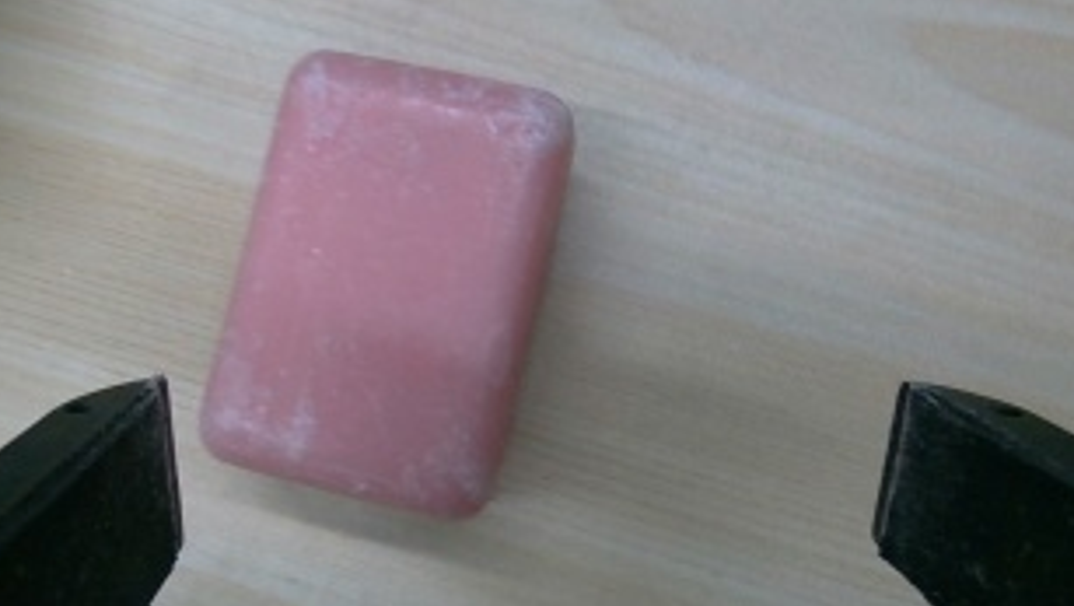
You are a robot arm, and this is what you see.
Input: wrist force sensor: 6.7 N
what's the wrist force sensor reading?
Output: the wrist force sensor reads 6.7 N.
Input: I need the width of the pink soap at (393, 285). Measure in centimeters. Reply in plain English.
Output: Probably around 5.2 centimeters.
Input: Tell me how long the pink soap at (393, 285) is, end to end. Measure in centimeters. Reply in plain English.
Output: That's around 7.5 centimeters.
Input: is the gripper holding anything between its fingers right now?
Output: no, it's open
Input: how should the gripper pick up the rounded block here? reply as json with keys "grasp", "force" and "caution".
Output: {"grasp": "pinch it across its two long sides", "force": "gentle to moderate", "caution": "the smooth surface and rounded edges could slip"}
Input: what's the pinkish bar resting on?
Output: it's resting on a light surface with a wood grain look.
